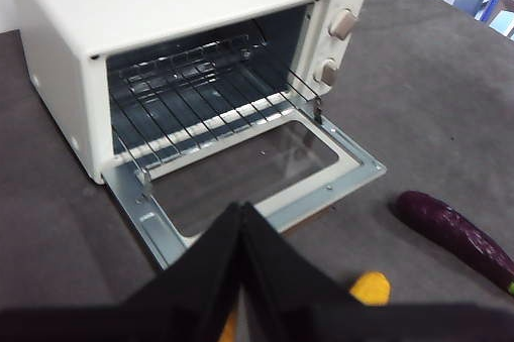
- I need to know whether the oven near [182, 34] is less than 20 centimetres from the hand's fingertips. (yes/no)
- No.
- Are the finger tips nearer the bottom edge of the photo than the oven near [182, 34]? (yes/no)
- Yes.
